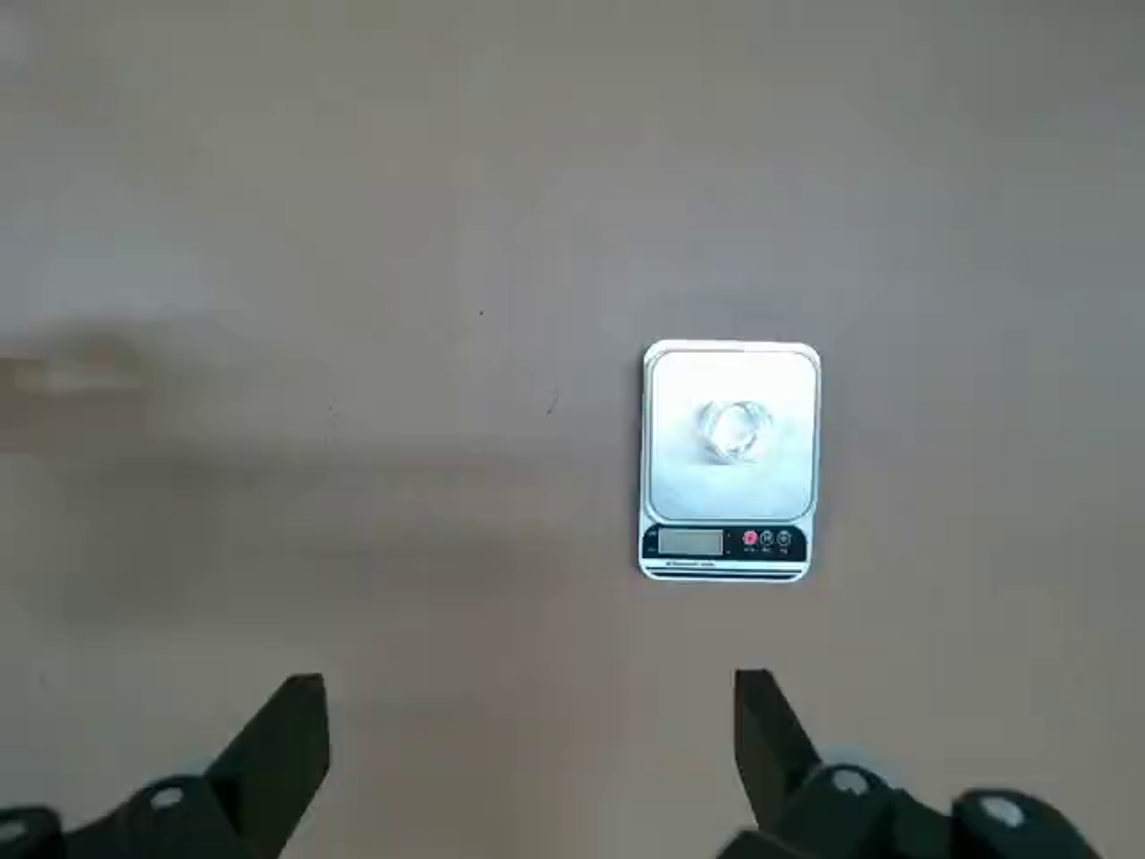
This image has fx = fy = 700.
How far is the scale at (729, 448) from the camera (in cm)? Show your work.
Actual size ≈ 20.2 cm
Edge pixels: (726, 581), (732, 341)
Size in pixels = √((732 − 726)² + (581 − 341)²) = 240 px
Depth = focal length × actual size ÷ size in pixels = 700 × 20.2 ÷ 240 = 58.9 cm
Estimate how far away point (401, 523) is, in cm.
60.6
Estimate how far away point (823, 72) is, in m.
0.57
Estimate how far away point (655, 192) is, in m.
0.58
